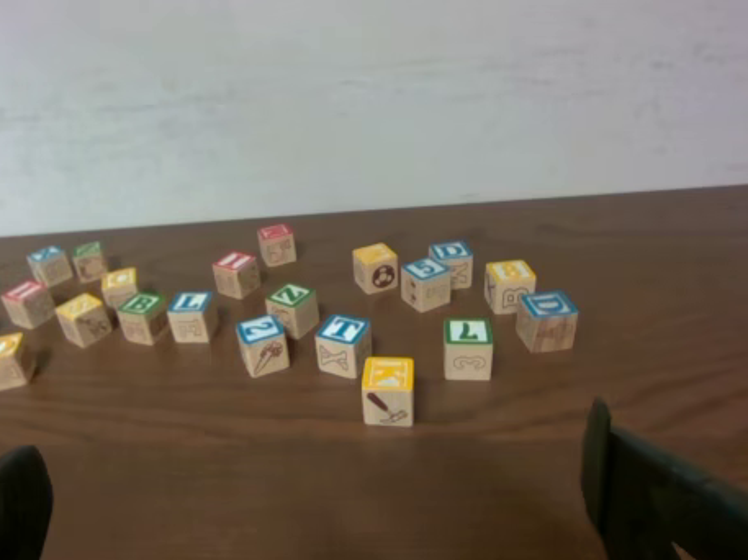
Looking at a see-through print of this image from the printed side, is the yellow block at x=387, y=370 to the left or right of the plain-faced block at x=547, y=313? left
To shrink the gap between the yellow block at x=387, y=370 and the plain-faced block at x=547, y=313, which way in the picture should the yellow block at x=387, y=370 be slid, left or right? right
